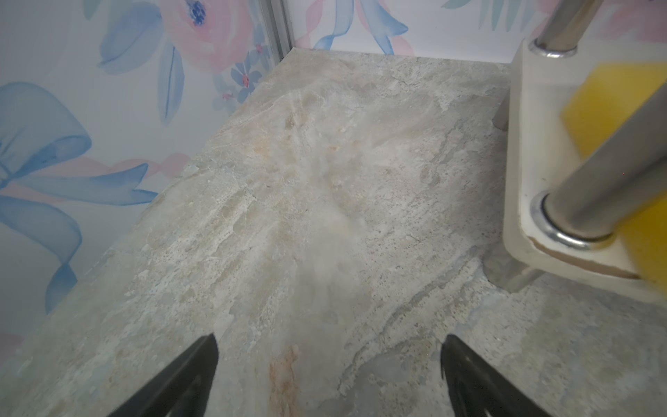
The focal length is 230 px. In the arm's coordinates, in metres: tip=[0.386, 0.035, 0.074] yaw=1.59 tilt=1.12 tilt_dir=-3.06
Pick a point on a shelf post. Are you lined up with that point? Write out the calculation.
Shelf post: pixel (595, 187)
Going straight down, the gripper lands at: (338, 367)
Offset right in the image ≈ 0.103 m
Offset up in the image ≈ 0.041 m
Image right, in the arm's axes = (cos(yaw), sin(yaw)) = (cos(1.59), sin(1.59)) = (-0.019, 1.000)
Image up, in the arm's axes = (-sin(yaw), cos(yaw)) = (-1.000, -0.019)
Move = offset right × image right + offset up × image up = 0.103 × (-0.019, 1.000) + 0.041 × (-1.000, -0.019) = (-0.043, 0.102) m
New position = tip + move = (0.386, 0.035) + (-0.043, 0.102) = (0.343, 0.137) m
Length of the move = √((-0.043)² + 0.102²) = 0.111 m
Lined up (within 0.02 m)? 0.111 ≥ 0.02, so no
